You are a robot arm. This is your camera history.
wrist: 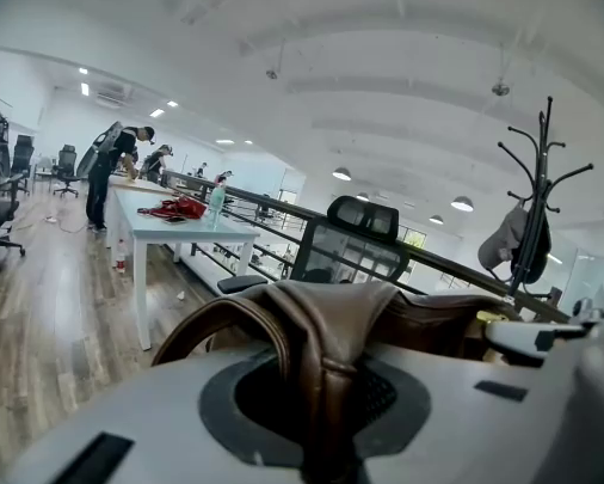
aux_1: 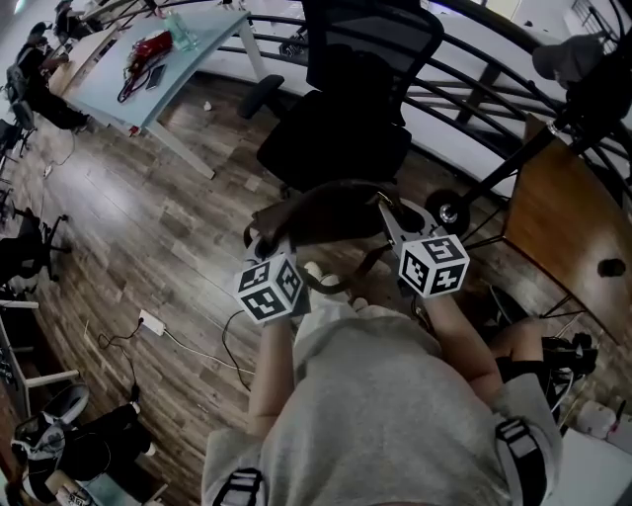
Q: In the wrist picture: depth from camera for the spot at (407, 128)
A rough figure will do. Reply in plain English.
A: Around 3.1 metres.
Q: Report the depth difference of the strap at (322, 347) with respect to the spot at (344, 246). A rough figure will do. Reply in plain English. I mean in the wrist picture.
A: Depth difference is -0.8 metres.
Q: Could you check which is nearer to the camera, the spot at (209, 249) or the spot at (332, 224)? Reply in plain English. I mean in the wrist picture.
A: Closer: the spot at (332, 224)
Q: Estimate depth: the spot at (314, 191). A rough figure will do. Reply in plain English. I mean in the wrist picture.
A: 5.7 metres or so.
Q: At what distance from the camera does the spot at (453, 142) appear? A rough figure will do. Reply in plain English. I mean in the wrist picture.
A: Close to 2.7 metres.
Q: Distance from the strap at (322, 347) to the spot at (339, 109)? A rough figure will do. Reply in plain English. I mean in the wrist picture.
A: Looks like 4.5 metres.
